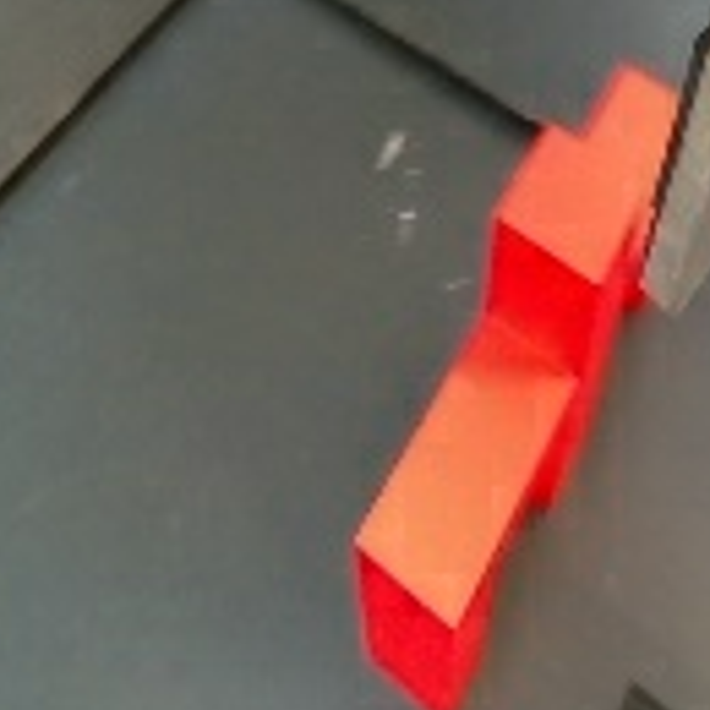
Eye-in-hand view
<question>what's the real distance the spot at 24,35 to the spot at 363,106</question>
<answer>14.1 cm</answer>
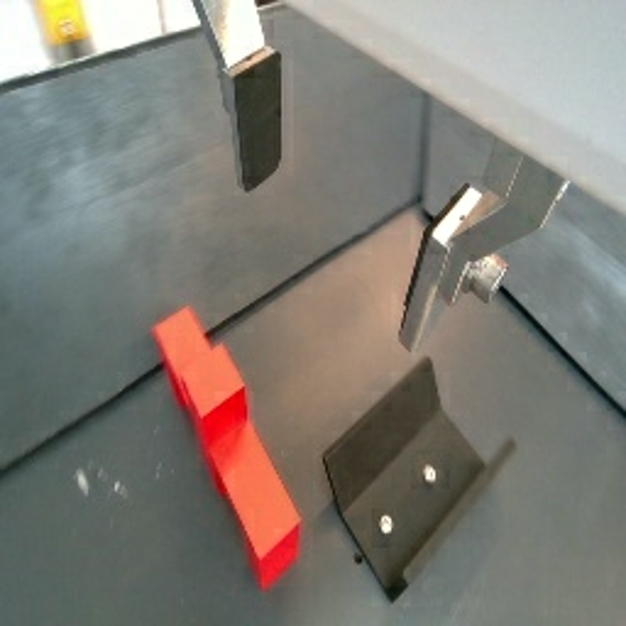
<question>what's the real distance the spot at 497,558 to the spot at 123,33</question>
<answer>53.0 cm</answer>
